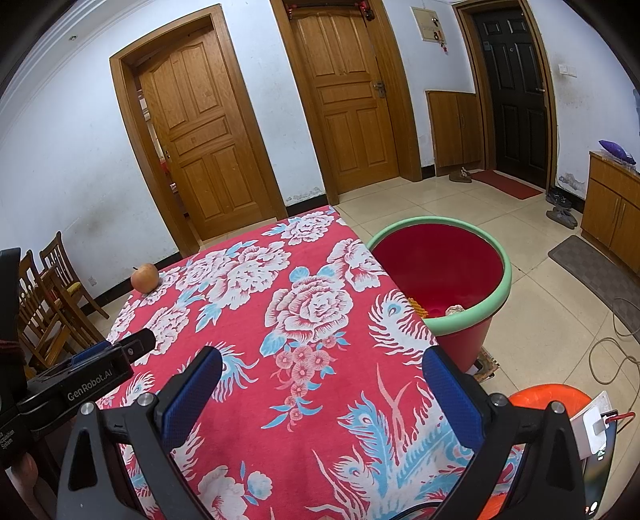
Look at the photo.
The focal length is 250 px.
**Question:** delta depth point (262, 111) vs point (498, 264)? Roughly is fine.
**Answer:** 116 centimetres

**Question:** which one is more distant point (206, 226) or point (473, 335)
**Answer:** point (206, 226)

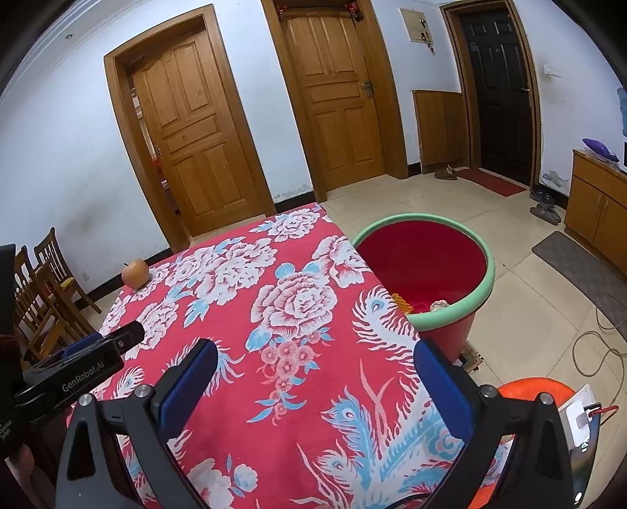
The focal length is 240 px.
**Question:** delta depth point (111, 276) vs point (272, 397)? Roughly is fine.
**Answer:** 152 centimetres

**Question:** which one is more distant point (276, 201) or point (393, 459)
**Answer:** point (276, 201)

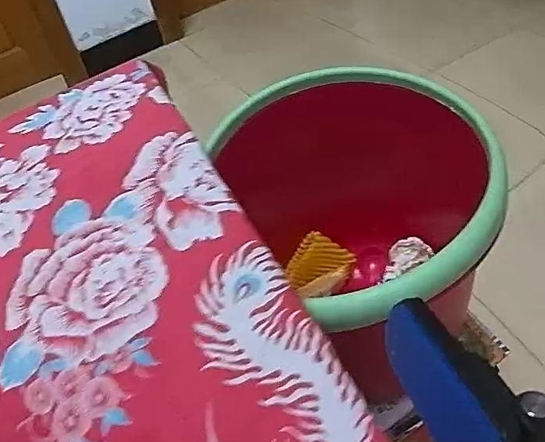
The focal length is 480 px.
**Question:** which one is more distant point (402, 13) or point (161, 320)
**Answer:** point (402, 13)

